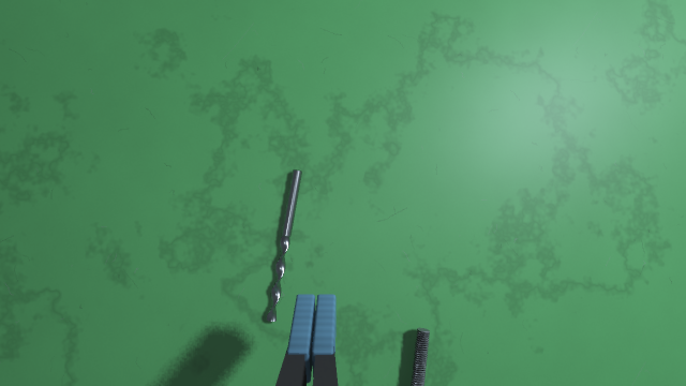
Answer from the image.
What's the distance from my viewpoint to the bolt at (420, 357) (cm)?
15.8
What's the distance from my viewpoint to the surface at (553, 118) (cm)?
18.0
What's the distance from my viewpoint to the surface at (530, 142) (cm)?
17.8
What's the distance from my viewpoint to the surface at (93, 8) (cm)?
16.9
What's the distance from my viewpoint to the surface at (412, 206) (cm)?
17.1
